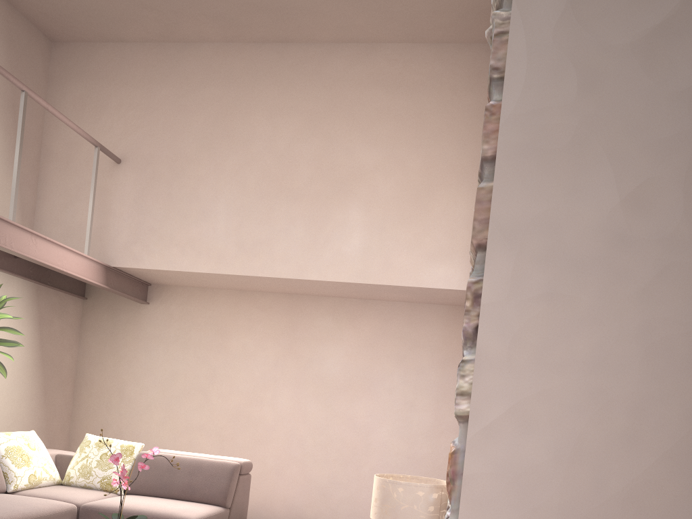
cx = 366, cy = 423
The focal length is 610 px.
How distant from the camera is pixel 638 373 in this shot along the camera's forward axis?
19.6 inches

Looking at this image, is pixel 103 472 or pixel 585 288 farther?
pixel 103 472

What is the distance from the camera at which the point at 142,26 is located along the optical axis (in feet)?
17.2

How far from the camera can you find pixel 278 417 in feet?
19.6

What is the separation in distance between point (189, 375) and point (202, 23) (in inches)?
121

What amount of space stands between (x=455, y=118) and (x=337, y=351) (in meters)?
2.24

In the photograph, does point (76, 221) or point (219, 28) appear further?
point (76, 221)

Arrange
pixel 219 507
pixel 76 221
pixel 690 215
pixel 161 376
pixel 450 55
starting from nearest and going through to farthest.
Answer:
1. pixel 690 215
2. pixel 219 507
3. pixel 450 55
4. pixel 76 221
5. pixel 161 376

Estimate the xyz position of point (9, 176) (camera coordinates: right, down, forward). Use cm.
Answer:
(-310, -214, 532)

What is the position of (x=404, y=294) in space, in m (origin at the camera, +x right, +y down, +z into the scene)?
(0.34, -1.14, 5.45)

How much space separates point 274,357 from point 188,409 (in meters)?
1.02

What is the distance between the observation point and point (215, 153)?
5378 mm

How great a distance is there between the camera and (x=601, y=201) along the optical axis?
1.65ft

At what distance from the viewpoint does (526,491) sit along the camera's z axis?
20.1 inches

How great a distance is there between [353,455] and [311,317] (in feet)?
4.56

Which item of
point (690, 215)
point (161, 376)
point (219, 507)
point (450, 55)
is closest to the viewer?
point (690, 215)

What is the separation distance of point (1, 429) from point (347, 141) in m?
3.91

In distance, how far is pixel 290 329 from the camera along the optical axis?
5963 mm

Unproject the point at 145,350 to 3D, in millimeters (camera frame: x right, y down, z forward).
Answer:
(-2240, -737, 6204)

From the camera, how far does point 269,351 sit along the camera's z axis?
5.99 meters

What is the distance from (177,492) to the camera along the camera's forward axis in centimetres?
436

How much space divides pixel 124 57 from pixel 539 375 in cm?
642
